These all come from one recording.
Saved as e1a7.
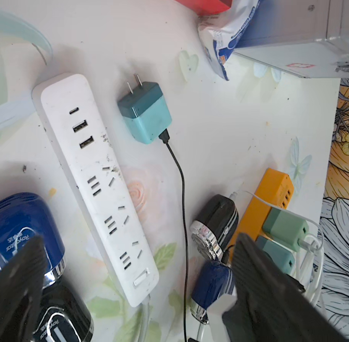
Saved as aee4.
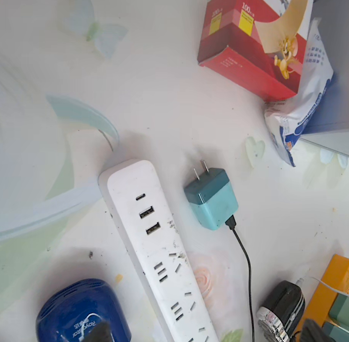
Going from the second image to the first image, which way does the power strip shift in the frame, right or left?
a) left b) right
a)

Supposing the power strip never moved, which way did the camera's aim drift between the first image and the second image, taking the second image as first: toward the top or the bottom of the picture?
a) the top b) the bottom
b)

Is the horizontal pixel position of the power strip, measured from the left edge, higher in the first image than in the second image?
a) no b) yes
a)

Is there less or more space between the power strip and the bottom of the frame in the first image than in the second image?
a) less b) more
b)

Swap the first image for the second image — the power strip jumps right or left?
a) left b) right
b)

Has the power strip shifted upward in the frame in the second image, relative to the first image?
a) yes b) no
b)

